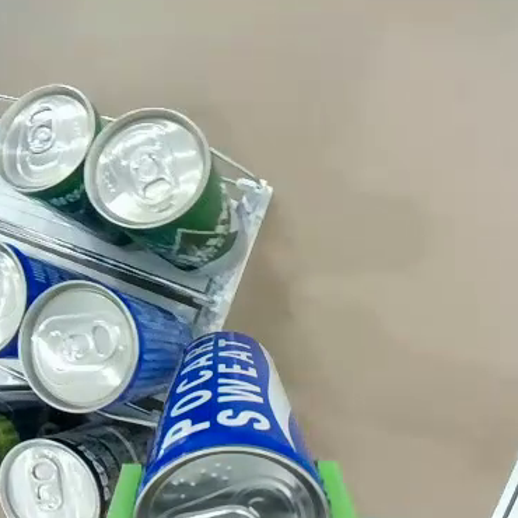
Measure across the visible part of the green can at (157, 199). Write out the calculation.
Actual size ≈ 4.8 cm
Endpoints: (108, 221), (217, 173)
Size in pixels = sqrt((217 - 108)^2 + (221 - 173)^2) = 119 px
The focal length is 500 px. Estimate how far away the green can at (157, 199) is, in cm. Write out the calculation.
Distance = focal length * actual size / size in pixels = 500 * 4.8 / 119 = 20.2 cm
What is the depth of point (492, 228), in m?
0.313
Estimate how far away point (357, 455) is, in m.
0.316
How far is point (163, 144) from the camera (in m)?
0.195
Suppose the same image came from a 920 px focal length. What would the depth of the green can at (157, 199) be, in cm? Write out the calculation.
Distance = focal length * actual size / size in pixels = 920 * 4.8 / 119 = 37.1 cm
